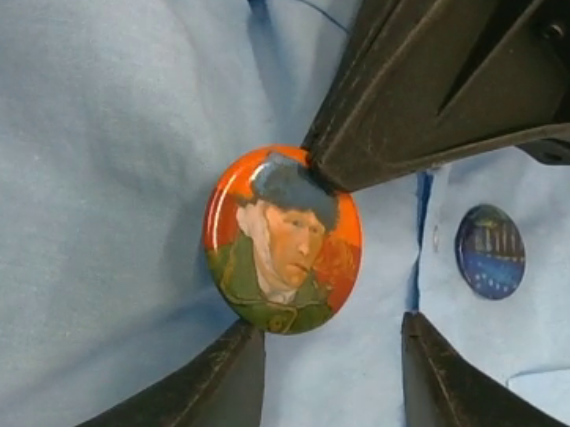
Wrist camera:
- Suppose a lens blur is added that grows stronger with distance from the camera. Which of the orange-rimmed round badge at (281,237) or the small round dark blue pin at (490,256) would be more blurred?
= the small round dark blue pin
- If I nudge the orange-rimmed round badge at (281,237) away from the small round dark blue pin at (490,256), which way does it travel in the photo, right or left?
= left
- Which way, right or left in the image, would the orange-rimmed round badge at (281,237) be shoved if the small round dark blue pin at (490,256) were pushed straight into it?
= left
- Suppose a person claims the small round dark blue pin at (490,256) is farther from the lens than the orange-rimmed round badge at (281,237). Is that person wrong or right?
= right
